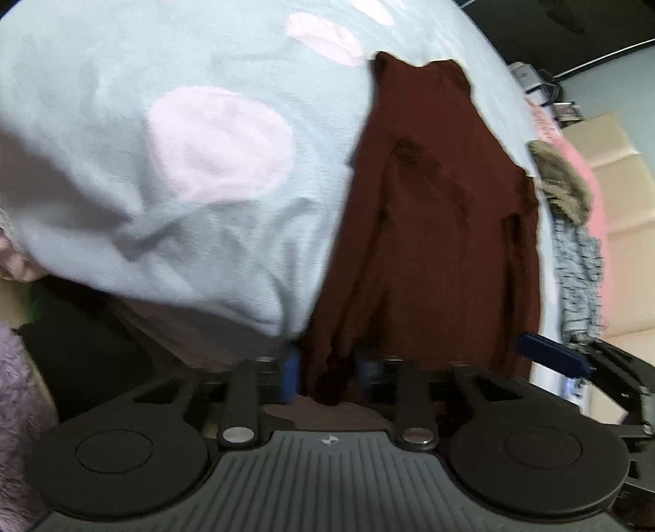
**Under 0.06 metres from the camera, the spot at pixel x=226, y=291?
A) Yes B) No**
B) No

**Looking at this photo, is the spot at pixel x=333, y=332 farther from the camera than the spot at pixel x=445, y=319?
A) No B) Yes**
A) No

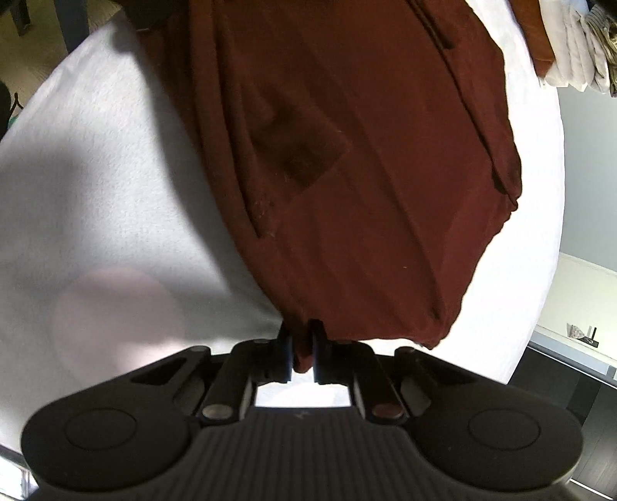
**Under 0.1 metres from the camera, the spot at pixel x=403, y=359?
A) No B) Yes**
B) Yes

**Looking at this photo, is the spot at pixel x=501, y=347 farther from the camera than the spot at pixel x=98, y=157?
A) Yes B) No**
A) Yes

